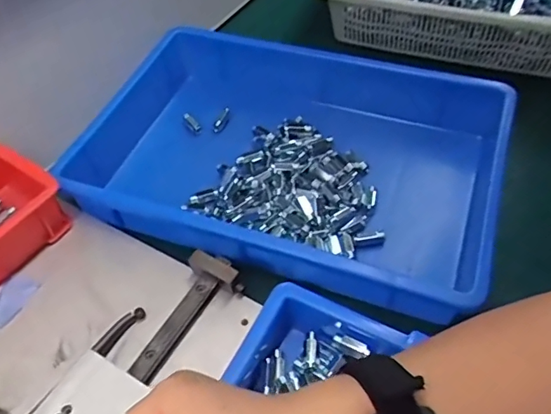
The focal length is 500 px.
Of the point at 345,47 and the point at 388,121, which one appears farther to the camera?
the point at 345,47

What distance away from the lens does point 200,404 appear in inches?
9.58

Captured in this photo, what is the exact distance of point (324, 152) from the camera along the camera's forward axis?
19.78 inches

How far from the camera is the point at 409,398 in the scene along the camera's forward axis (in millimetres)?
254

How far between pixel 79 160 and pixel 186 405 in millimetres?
282

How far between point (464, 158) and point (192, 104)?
29.6cm

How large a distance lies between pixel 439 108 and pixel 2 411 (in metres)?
0.449

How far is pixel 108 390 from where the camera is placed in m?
0.319

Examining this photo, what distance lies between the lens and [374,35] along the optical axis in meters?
0.597

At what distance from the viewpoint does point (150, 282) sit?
400 millimetres

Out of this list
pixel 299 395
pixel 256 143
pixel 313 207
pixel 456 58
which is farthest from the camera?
pixel 456 58

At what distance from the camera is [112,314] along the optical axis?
1.278 feet

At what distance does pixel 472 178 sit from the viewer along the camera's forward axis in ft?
1.570

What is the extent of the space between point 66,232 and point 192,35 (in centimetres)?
25.6

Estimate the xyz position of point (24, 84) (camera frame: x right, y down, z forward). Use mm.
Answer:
(-347, -169, 697)

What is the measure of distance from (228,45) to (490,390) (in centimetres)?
42.5

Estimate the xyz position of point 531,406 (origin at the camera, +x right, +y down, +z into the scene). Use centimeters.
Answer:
(13.9, 10.8, 27.4)

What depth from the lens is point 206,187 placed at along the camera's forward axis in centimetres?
48.8

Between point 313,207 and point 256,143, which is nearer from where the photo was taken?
point 313,207

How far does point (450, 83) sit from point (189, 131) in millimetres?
266

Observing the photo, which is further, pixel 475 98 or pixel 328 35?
pixel 328 35

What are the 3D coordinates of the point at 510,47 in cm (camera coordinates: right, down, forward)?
(25.0, -17.0, 53.6)

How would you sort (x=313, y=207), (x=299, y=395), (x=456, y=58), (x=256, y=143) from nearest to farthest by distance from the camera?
1. (x=299, y=395)
2. (x=313, y=207)
3. (x=256, y=143)
4. (x=456, y=58)
